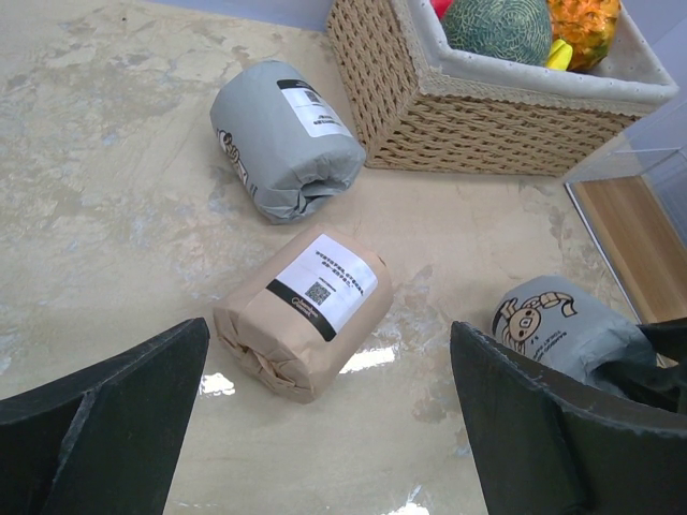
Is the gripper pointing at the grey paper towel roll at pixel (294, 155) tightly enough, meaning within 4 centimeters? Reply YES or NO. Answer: NO.
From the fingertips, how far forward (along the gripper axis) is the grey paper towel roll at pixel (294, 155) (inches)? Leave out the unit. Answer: 8.9
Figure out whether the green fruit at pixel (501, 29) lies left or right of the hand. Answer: right
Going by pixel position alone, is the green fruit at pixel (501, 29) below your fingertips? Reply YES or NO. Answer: NO.
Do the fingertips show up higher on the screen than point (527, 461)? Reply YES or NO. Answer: YES.
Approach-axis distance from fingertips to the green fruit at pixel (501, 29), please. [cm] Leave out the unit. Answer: 34.8
